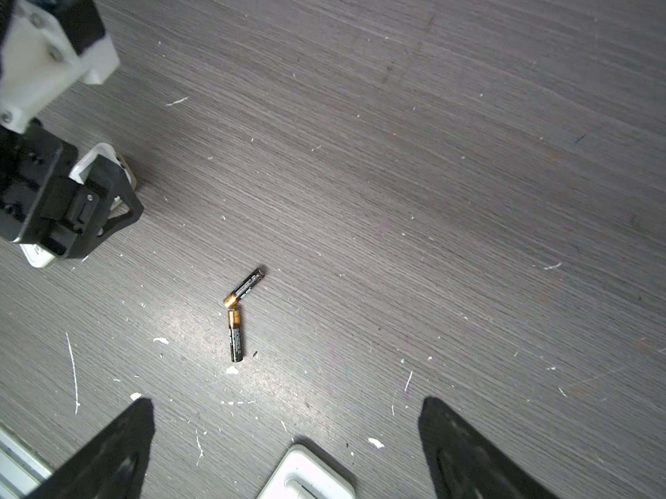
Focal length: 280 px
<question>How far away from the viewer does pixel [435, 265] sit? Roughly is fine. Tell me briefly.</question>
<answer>24 centimetres.</answer>
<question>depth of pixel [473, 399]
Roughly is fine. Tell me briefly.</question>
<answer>Roughly 24 centimetres.</answer>
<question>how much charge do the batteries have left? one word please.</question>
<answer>unknown</answer>
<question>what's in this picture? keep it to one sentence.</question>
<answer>a gripper's camera looks down at a scuffed grey wood-grain surface with two small batteries on it, some white objects near the edges, and black and white robot parts at the upper left.</answer>
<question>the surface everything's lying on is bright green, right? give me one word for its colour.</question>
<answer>grey</answer>
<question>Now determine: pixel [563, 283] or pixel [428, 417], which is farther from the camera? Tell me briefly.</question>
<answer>Pixel [563, 283].</answer>
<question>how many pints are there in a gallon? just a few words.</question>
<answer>eight pints</answer>
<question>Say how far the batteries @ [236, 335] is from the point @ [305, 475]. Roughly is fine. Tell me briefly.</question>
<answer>Best guess: 12 centimetres.</answer>
